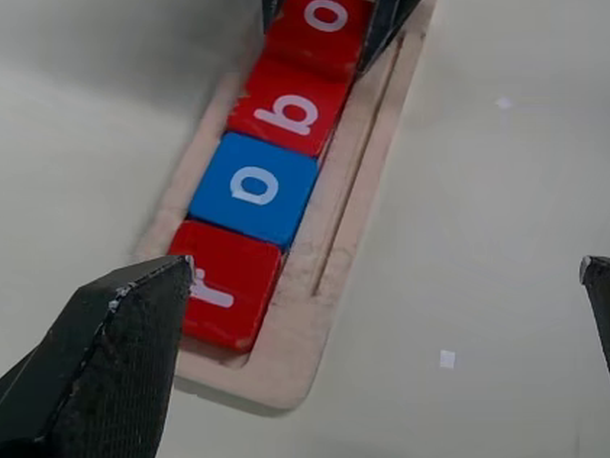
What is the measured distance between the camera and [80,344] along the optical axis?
2.65 inches

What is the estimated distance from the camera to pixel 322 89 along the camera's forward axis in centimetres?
18.8

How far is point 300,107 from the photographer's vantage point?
185mm

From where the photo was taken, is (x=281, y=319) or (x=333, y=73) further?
(x=333, y=73)

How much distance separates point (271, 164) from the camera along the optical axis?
0.177 meters

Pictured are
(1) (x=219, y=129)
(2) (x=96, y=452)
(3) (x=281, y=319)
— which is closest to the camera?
(2) (x=96, y=452)

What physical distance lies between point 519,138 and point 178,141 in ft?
0.374

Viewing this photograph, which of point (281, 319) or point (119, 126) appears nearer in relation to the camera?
point (281, 319)

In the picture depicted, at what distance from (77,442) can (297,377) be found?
97 millimetres

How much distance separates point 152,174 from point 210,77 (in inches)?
1.65

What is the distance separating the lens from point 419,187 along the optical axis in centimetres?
18.2

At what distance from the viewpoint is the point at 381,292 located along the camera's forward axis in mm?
168

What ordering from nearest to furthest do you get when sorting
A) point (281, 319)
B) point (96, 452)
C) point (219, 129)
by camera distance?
point (96, 452)
point (281, 319)
point (219, 129)

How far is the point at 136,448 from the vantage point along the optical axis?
0.077 m

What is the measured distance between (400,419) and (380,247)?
2.00 inches

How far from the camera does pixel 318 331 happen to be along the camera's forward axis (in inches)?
6.33

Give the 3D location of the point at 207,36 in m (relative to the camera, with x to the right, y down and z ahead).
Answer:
(-0.035, -0.070, 0.209)

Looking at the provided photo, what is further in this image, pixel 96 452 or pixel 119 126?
pixel 119 126

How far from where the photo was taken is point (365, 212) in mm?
177

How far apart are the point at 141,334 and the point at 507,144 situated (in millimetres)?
149

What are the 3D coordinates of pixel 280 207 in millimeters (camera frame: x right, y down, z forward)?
(-7, -6, 171)

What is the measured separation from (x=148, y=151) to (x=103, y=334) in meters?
0.129

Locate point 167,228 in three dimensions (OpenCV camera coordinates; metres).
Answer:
(-0.040, 0.000, 0.171)
